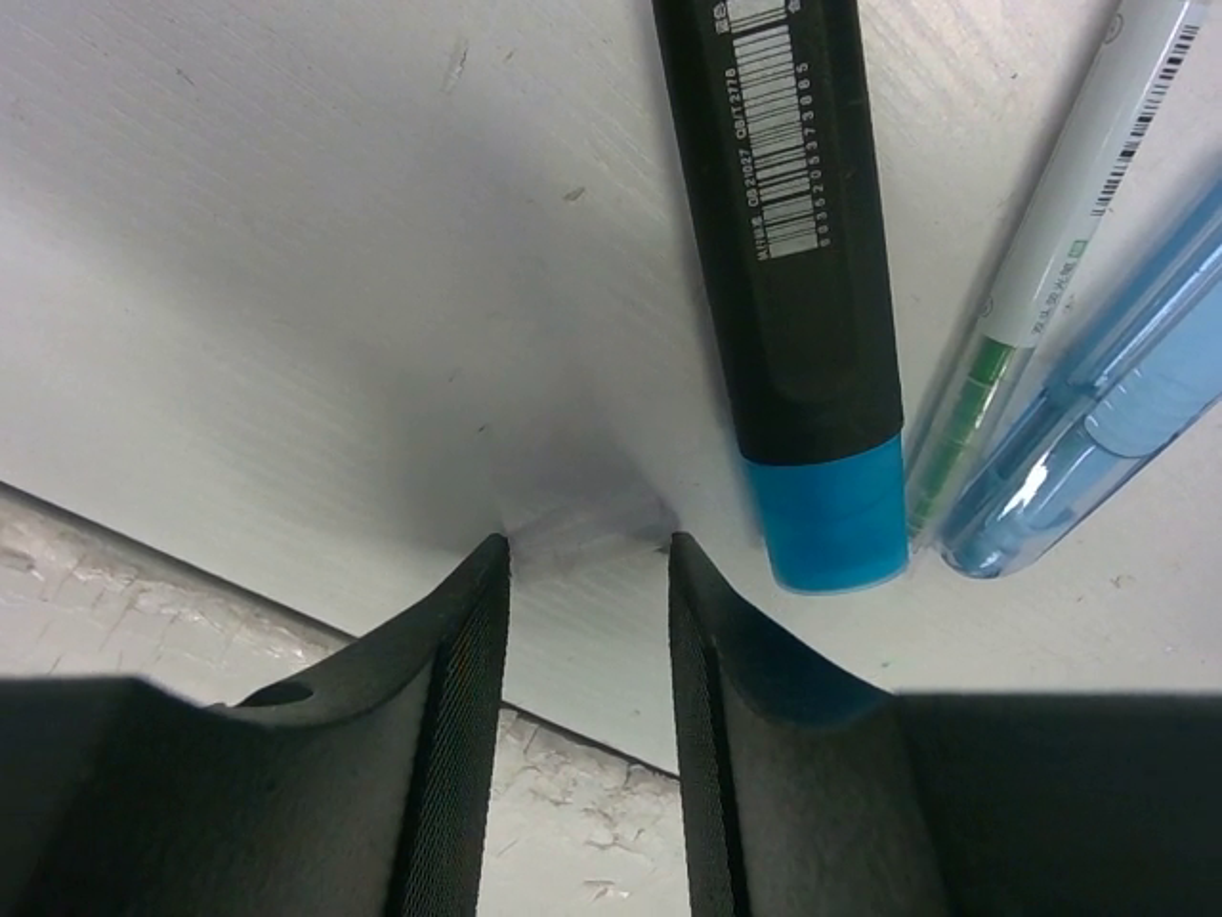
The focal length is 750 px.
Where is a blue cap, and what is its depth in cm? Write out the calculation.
Position in the image: (833, 514)
Edge pixels: (764, 532), (903, 507)
Span in pixels = sqrt((903 - 764)^2 + (532 - 507)^2) = 141 px
Physical span ≈ 2.5 cm
Distance = focal length * physical span / span in pixels = 750 * 2.5 / 141 = 13.3 cm
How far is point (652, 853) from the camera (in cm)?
21.1
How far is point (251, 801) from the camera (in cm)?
4.8
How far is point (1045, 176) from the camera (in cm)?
10.9
